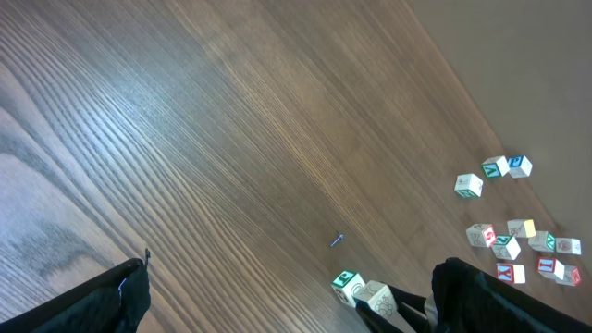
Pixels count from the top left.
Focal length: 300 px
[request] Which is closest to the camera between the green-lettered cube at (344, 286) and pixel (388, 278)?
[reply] The green-lettered cube at (344, 286)
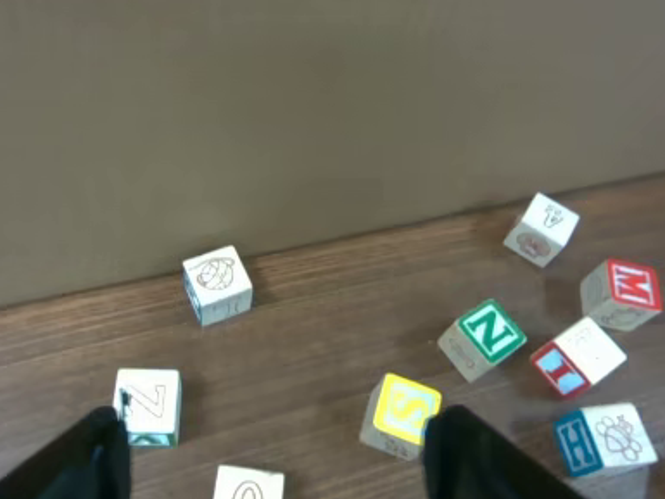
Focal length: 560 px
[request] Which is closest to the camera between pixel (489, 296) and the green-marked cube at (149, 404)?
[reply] The green-marked cube at (149, 404)
